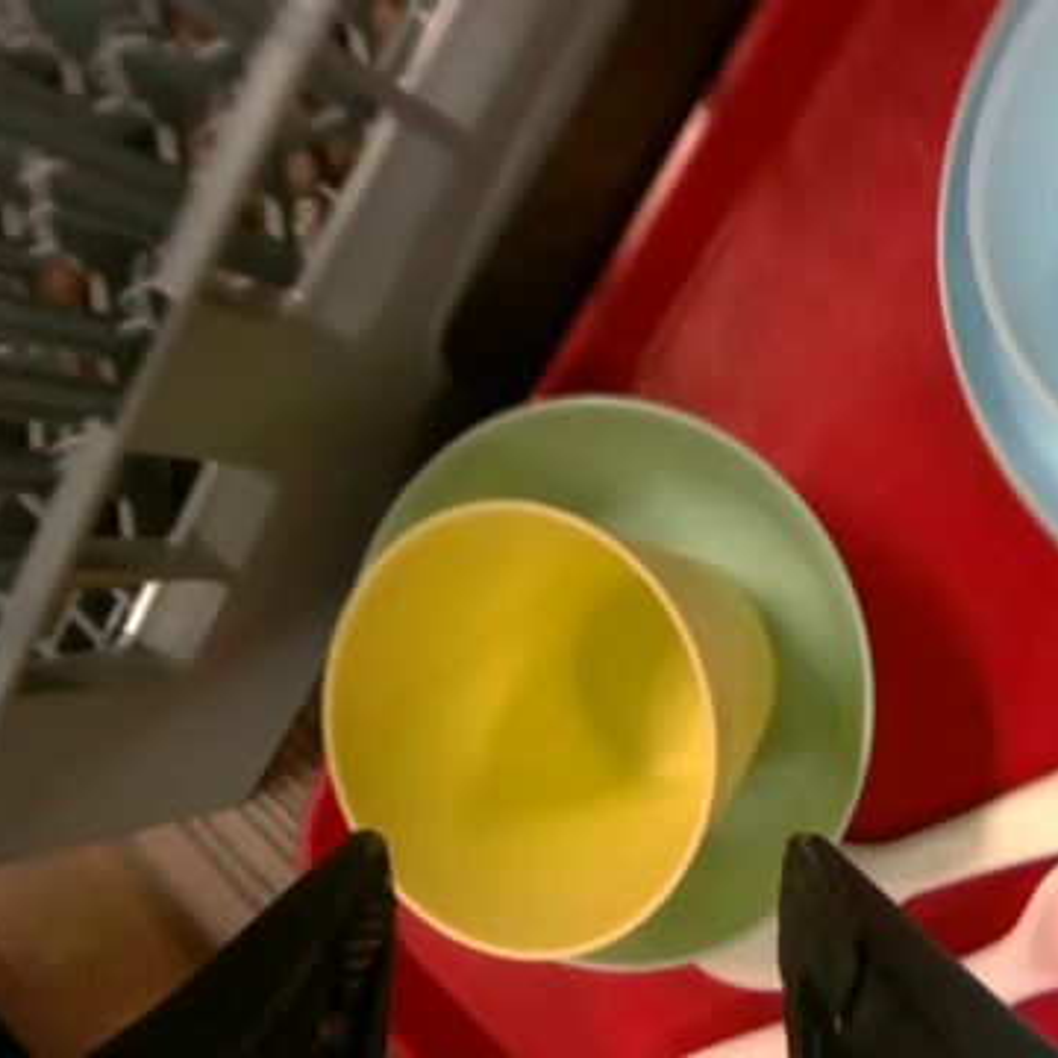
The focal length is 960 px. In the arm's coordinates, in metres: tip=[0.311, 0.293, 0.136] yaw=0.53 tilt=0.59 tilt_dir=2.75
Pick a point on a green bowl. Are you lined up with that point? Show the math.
Green bowl: at (609, 456)
Spot straight below the gripper: (730, 758)
Offset right in the image ≈ -0.040 m
Offset up in the image ≈ 0.055 m
Image right, in the arm's axes = (cos(yaw), sin(yaw)) = (cos(0.53), sin(0.53)) = (0.863, 0.506)
Image up, in the arm's axes = (-sin(yaw), cos(yaw)) = (-0.506, 0.863)
Move = offset right * image right + offset up * image up = -0.040 * (0.863, 0.506) + 0.055 * (-0.506, 0.863) = (-0.062, 0.027) m
New position = tip + move = (0.311, 0.293) + (-0.062, 0.027) = (0.249, 0.320) m
Length of the move = sqrt((-0.062)^2 + 0.027^2) = 0.068 m
Lined up (within 0.02 m)? 0.068 >= 0.02, so no
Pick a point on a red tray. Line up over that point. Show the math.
Red tray: at (759, 321)
Spot straight below the gripper: (730, 758)
Offset right in the image ≈ -0.012 m, after correcting for the viewing angle (in raw pixels, the point is right of the landing spot)
Offset up in the image ≈ 0.089 m
Image right, in the arm's axes = (cos(yaw), sin(yaw)) = (cos(0.53), sin(0.53)) = (0.863, 0.506)
Image up, in the arm's axes = (-sin(yaw), cos(yaw)) = (-0.506, 0.863)
Move = offset right * image right + offset up * image up = -0.012 * (0.863, 0.506) + 0.089 * (-0.506, 0.863) = (-0.055, 0.071) m
New position = tip + move = (0.311, 0.293) + (-0.055, 0.071) = (0.256, 0.364) m
Length of the move = sqrt((-0.055)^2 + 0.071^2) = 0.090 m
Lined up before the move (within 0.02 m)? 0.090 >= 0.02, so no
